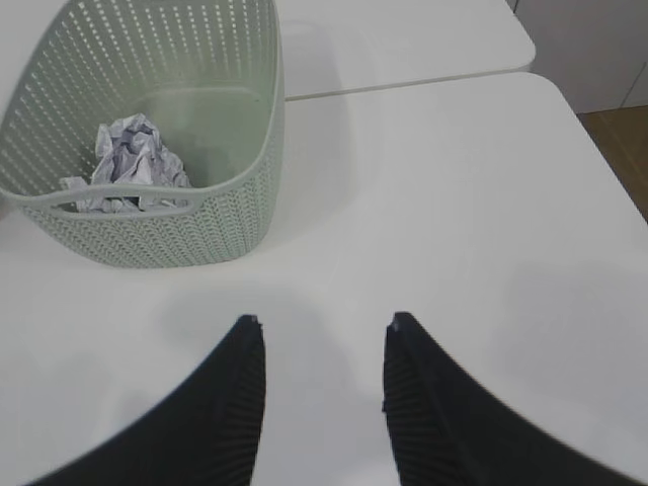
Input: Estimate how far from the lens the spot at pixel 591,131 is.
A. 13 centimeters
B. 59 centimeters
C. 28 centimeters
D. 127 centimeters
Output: D.
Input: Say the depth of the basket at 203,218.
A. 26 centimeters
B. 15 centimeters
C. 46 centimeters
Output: A.
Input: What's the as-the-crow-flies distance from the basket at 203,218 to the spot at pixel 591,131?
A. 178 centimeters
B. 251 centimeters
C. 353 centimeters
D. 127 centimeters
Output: D.
